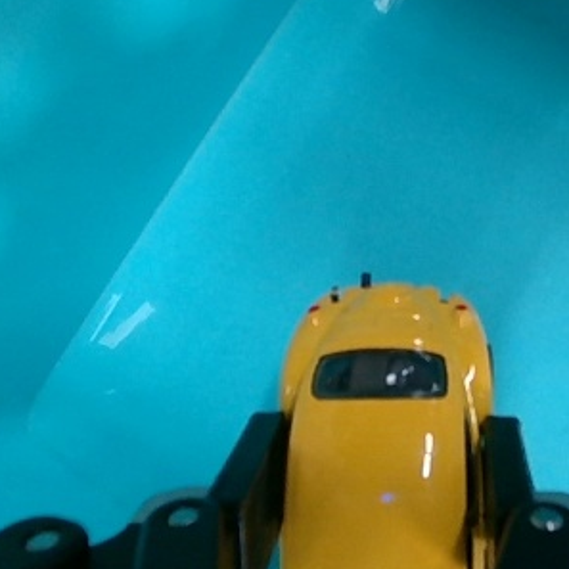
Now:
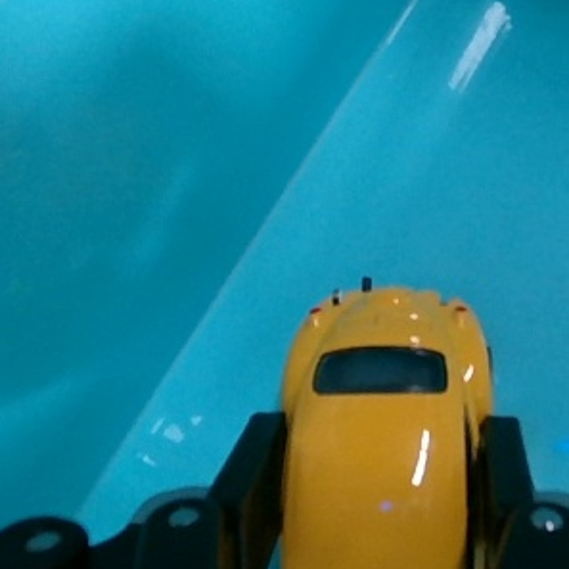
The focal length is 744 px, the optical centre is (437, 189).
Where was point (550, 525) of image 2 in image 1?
on the gripper
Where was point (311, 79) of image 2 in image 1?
[217, 62]
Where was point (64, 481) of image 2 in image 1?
[22, 379]
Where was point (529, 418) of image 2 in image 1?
hidden
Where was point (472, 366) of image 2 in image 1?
moved
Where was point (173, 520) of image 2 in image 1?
on the gripper
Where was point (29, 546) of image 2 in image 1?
on the gripper
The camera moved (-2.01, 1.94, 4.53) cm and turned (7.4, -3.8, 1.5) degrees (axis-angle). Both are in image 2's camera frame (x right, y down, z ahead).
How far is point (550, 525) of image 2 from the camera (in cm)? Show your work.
Match in image 1: it moves with the camera, so can't triangulate
Depth ~ 11.3 cm
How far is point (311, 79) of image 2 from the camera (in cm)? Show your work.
Match in image 1: (217, 62)
Lens distortion: small
Corrected for the turn = (217, 62) rotated by (-7.4, 3.8, -1.5) degrees = (270, 166)
Shift in y = 166 - 79 = 87 px
Pixels from centre = 166 - 189 = -23 px
Depth = (focal length * move down - pixels from centre * move ahead) / shift = (744 * 1.94 - (-23) * 4.53) / 87 = (1443.36 - (-104.19)) / 87 = 1547.55 / 87 = 17.8 cm
